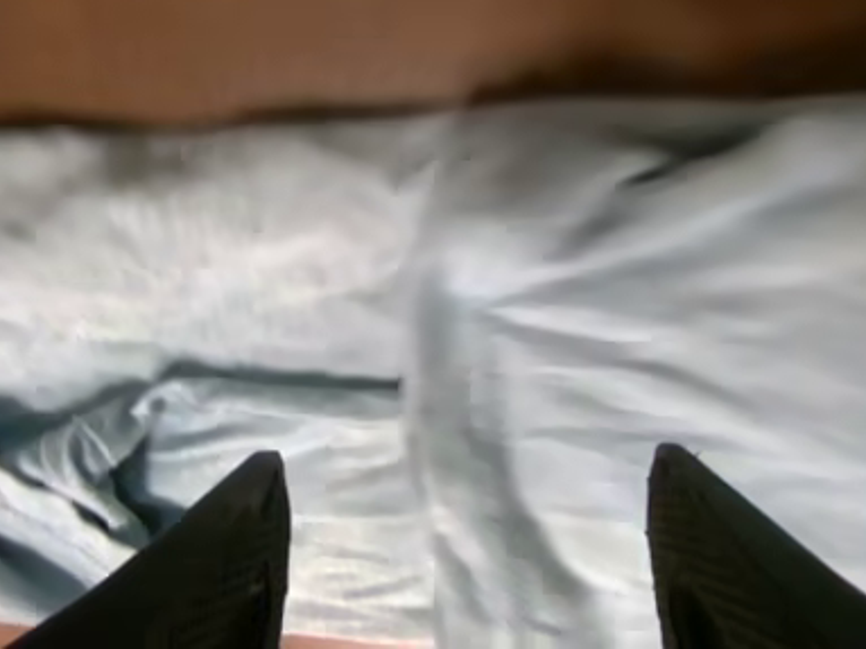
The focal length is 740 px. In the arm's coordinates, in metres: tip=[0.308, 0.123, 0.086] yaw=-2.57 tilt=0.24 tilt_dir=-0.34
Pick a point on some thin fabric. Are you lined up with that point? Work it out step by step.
Thin fabric: at (849, 290)
Spot straight below the gripper: (523, 284)
Offset right in the image ~ 0.079 m
Offset up in the image ~ 0.003 m
Image right, in the arm's axes = (cos(yaw), sin(yaw)) = (cos(-2.57), sin(-2.57)) = (-0.841, -0.541)
Image up, in the arm's axes = (-sin(yaw), cos(yaw)) = (0.541, -0.841)
Move = offset right * image right + offset up * image up = 0.079 * (-0.841, -0.541) + 0.003 * (0.541, -0.841) = (-0.065, -0.045) m
Target = tip + move = (0.308, 0.123) + (-0.065, -0.045) = (0.243, 0.078) m
Distance to move = sqrt((-0.065)**2 + (-0.045)**2) = 0.079 m
Lined up (within 0.02 m)? 0.079 >= 0.02, so no
